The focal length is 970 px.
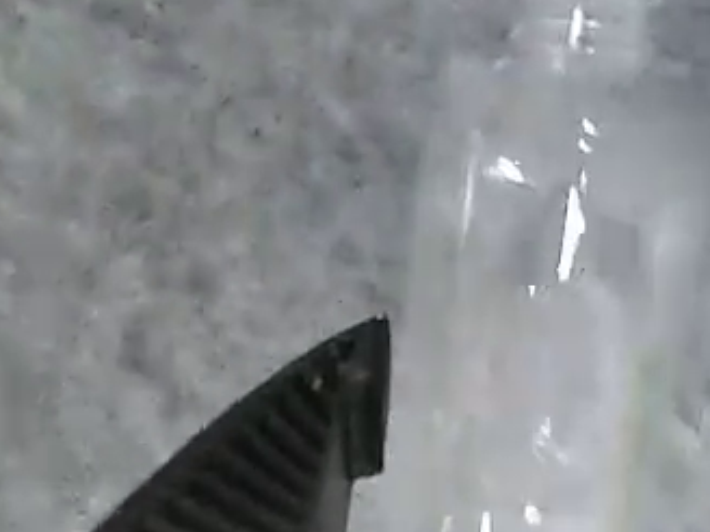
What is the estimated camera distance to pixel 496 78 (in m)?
0.16

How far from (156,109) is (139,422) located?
0.06 meters

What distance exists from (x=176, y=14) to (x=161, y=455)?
0.261 feet

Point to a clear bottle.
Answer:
[546,284]

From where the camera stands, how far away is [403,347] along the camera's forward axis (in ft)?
0.58

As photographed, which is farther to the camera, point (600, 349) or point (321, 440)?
point (600, 349)

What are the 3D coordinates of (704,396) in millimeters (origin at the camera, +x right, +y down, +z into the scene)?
(66, 25, 179)

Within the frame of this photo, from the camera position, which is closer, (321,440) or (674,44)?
(321,440)

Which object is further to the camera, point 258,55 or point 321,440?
point 258,55

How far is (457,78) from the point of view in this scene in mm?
156

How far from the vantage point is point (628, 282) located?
0.17m

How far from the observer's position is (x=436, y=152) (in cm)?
16.1

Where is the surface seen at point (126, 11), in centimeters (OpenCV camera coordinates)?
(-3.5, -3.9, 15.4)

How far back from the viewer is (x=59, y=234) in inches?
6.64

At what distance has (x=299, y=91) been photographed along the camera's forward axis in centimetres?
15.8

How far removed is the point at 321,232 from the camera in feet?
0.55

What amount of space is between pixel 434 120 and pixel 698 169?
0.153 feet

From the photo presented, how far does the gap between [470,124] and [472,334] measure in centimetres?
3.9
